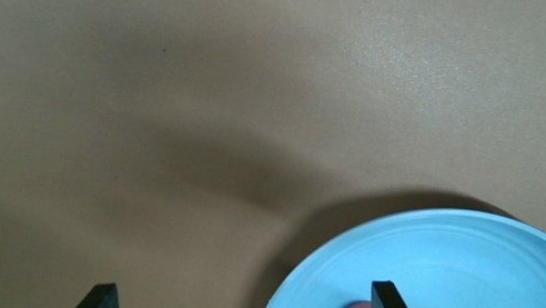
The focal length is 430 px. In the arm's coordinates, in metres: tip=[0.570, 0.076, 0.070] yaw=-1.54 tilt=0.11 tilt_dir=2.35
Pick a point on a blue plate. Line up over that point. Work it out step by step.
Blue plate: pixel (472, 276)
Where the gripper would land: (263, 216)
Error right in the image ≈ 0.111 m
Error up in the image ≈ -0.030 m
Image right, in the arm's axes = (cos(yaw), sin(yaw)) = (cos(-1.54), sin(-1.54)) = (0.031, -1.000)
Image up, in the arm's axes = (-sin(yaw), cos(yaw)) = (1.000, 0.031)
Move = error right * image right + error up * image up = 0.111 * (0.031, -1.000) + (-0.030) * (1.000, 0.031) = (-0.027, -0.112) m
Target = tip + move = (0.570, 0.076) + (-0.027, -0.112) = (0.543, -0.036) m
Distance to move = sqrt((-0.027)^2 + (-0.112)^2) = 0.115 m
Lined up before the move (within 0.02 m)? 0.115 >= 0.02, so no
